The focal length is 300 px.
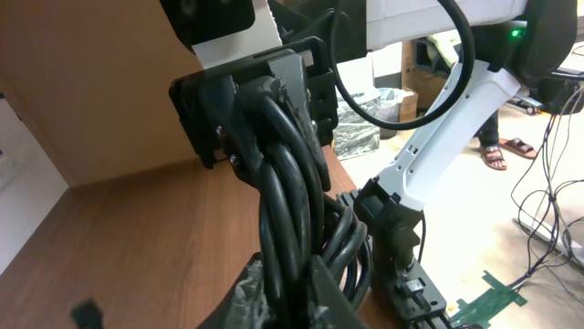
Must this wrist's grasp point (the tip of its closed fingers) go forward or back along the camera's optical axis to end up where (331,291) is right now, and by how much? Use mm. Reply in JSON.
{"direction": "back", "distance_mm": 26}

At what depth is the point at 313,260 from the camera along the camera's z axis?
87 mm

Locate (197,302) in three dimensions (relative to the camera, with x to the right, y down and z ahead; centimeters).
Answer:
(-16.2, 23.6, 50.4)

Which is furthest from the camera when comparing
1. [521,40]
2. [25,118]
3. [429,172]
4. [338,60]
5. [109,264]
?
[25,118]

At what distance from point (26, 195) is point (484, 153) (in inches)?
95.53

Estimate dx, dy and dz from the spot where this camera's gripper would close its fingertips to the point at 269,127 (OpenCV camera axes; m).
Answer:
(-0.008, -0.048, 0.022)

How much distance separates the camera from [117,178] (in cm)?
90.5

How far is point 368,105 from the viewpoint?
2.130 meters

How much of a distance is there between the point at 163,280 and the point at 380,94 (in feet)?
6.968

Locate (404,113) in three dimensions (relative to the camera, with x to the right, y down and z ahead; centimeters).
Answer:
(93.4, -42.6, 246.4)

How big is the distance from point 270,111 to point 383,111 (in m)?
2.349

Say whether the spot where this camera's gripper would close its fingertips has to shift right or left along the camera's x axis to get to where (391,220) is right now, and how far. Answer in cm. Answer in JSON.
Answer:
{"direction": "right", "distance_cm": 13.2}

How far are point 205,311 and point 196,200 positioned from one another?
0.316 metres

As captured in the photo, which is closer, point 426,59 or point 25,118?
point 25,118

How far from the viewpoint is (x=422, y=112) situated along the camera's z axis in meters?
2.650

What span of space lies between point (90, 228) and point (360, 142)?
172.8 centimetres

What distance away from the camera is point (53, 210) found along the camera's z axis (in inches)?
31.82

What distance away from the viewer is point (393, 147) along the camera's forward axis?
2201 mm

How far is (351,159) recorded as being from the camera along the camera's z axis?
215.3 cm

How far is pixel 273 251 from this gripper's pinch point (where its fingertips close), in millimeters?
15

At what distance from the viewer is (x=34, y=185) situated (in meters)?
0.771

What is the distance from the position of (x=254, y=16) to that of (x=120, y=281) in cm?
59.7

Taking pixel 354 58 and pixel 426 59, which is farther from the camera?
pixel 426 59

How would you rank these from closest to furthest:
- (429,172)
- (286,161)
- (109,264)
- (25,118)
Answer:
1. (286,161)
2. (429,172)
3. (109,264)
4. (25,118)

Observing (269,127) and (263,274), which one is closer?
(263,274)

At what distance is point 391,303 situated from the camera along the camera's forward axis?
43.4 centimetres

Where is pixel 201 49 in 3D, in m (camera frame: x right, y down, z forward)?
(-0.051, -0.065, 0.166)
